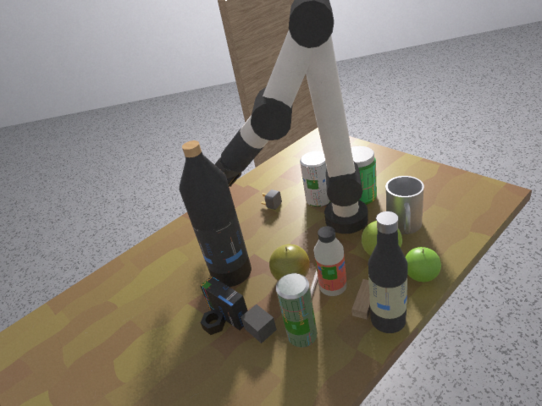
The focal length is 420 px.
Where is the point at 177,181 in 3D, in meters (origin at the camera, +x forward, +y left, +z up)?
(2.796, 0.617, 0.142)

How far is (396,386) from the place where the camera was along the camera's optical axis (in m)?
1.46

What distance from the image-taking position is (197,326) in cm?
80.3

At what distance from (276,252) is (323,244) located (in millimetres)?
117

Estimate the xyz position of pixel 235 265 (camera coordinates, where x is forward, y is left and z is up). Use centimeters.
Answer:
(84.2, 7.1, -12.4)

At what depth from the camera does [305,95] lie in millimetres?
2170

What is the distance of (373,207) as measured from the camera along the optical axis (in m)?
0.99

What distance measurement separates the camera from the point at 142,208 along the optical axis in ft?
8.56

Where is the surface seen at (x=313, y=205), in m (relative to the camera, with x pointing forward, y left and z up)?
(1.027, -0.104, -0.005)

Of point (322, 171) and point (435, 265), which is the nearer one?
point (435, 265)

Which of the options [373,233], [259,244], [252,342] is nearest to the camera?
[252,342]

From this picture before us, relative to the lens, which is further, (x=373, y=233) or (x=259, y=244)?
(x=259, y=244)

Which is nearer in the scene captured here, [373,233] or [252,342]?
[252,342]

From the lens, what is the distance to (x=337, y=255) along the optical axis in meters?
0.75

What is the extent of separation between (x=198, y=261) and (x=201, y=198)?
258mm

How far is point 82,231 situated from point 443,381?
6.783 ft

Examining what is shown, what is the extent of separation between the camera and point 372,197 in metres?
1.00

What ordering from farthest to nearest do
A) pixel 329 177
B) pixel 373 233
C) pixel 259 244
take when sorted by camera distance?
1. pixel 259 244
2. pixel 329 177
3. pixel 373 233

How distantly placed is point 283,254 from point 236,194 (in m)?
0.36

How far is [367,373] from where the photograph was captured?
0.67 m

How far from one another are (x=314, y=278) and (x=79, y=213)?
226.1 cm

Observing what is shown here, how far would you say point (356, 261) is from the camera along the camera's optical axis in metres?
0.87

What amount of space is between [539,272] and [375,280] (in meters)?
1.43
